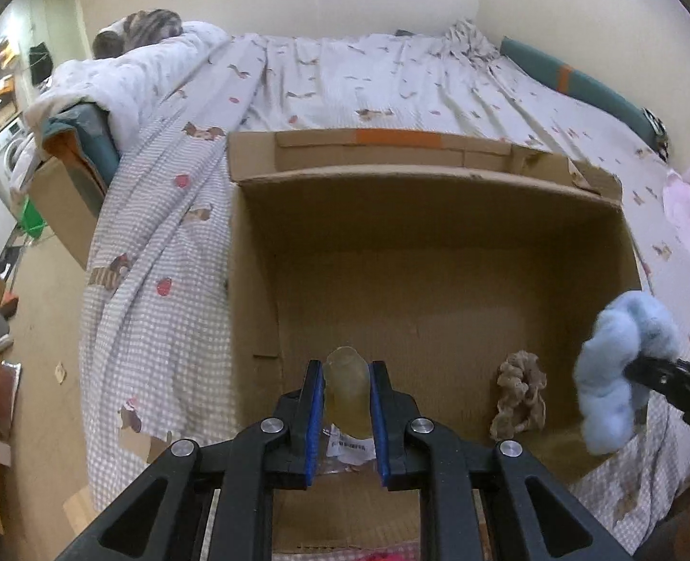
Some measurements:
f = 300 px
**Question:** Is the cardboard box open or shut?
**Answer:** Open

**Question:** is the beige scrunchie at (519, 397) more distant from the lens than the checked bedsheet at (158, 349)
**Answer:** Nope.

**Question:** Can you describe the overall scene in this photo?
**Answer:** A cardboard box sits on a bed or sofa covered with a pale, patterned sheet, with a few soft-looking items in or near it. A black gripper with blue-edged fingers reaches in from the bottom, holding a translucent yellowish object, and another dark gripper at the right holds a fluffy light blue item. Part of a cluttered floor shows at the left.

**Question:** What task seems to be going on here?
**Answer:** Grippers seem to be moving small items into or out of a cardboard box.

